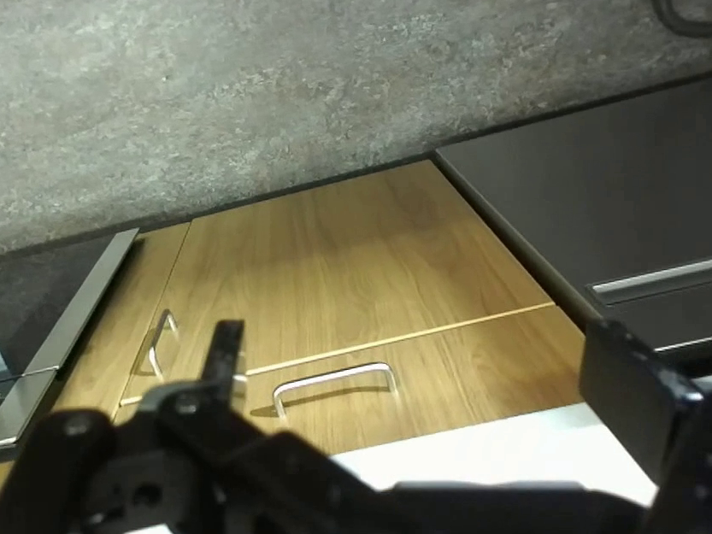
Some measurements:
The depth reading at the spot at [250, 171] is 1.23 metres.
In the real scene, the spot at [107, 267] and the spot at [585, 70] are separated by 0.94 metres, point to point.
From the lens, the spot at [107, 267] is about 0.93 metres away.
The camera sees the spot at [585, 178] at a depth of 0.87 metres.
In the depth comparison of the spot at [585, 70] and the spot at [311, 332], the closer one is the spot at [311, 332].
